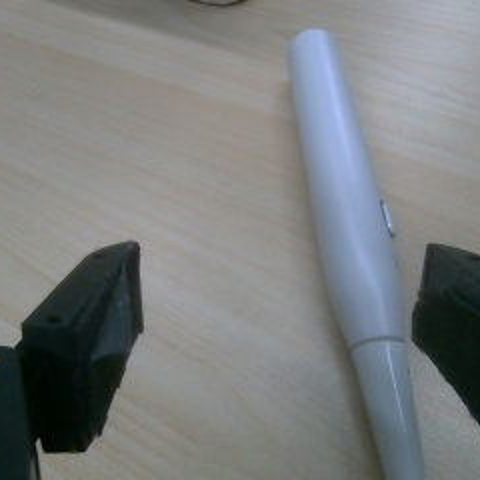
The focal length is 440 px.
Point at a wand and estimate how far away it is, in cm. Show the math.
Position in the image: (347, 211)
Opposite edges: (320, 262), (395, 249)
Apparent size = √((395 - 320)² + (262 - 249)²) = 76 px
Real size ≈ 2.6 cm
Distance from the camera = focal length · real size / apparent size = 440 · 2.6 / 76 = 15.1 cm
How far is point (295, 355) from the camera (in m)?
0.145
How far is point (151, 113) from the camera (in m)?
0.219
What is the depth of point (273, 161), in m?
0.193
